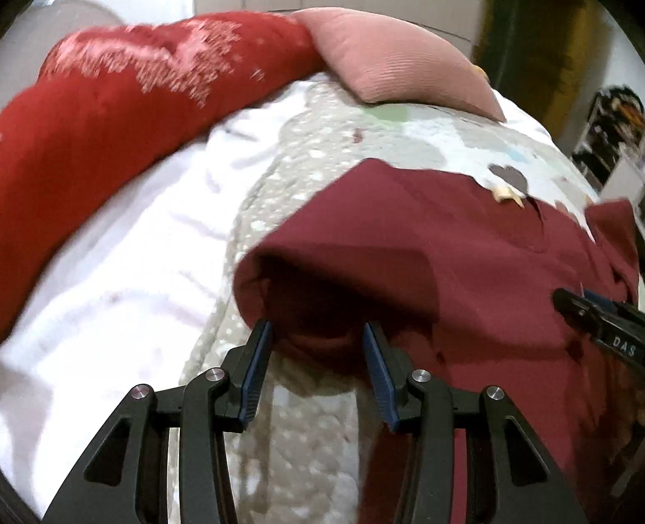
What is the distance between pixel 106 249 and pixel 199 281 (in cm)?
11.8

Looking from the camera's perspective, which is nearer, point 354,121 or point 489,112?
point 354,121

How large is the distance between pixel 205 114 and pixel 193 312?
0.821 ft

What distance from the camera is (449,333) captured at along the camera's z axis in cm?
13.3

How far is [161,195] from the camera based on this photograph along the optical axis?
223 millimetres

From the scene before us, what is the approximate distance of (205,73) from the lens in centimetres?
23.3

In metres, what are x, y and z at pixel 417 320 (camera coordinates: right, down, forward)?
(0.052, 0.032, 0.132)

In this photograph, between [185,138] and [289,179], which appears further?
[185,138]

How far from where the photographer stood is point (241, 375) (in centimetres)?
7.8

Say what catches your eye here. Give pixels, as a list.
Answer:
- red patterned pillow (89, 118)

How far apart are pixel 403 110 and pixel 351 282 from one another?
34.9 cm

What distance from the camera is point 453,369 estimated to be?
0.128m

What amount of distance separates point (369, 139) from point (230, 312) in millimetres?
263

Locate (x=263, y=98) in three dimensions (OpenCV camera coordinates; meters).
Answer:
(-0.099, -0.280, 0.368)

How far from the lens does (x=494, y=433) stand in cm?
4.9

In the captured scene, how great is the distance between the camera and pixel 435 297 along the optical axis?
13.3 cm

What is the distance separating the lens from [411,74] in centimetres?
31.5

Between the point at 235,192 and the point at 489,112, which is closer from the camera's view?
the point at 235,192
